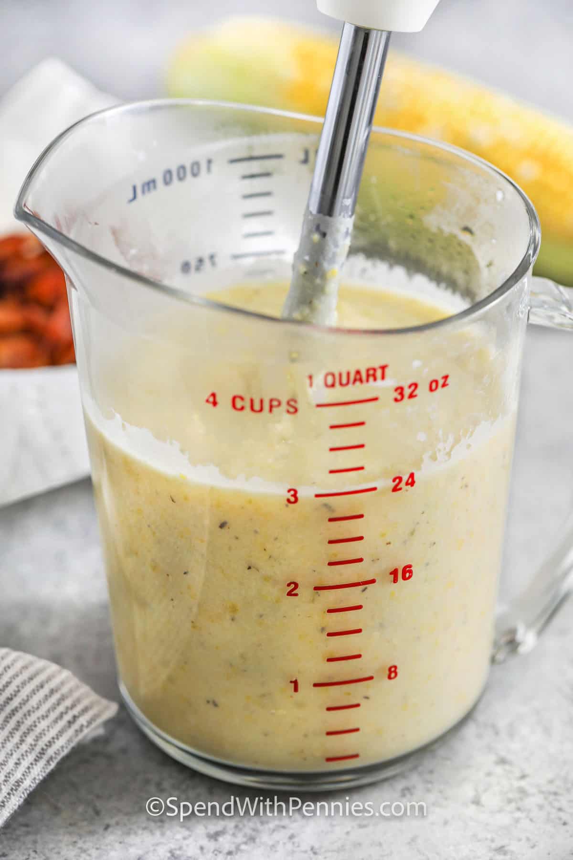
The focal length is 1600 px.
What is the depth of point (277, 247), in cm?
56.9
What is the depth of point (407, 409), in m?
0.441
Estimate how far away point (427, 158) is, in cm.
51.0
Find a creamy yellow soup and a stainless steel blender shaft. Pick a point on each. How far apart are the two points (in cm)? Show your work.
Creamy yellow soup: pixel (306, 542), depth ≈ 45.2 cm
Stainless steel blender shaft: pixel (337, 176), depth ≈ 45.8 cm
Difference in the image plane ≈ 10.5 cm
Depth difference = 45.8 - 45.2 = 0.6 cm
Total distance = sqrt(difference in the image plane^2 + depth difference^2) = sqrt(10.5^2 + 0.6^2) = 10.5 cm
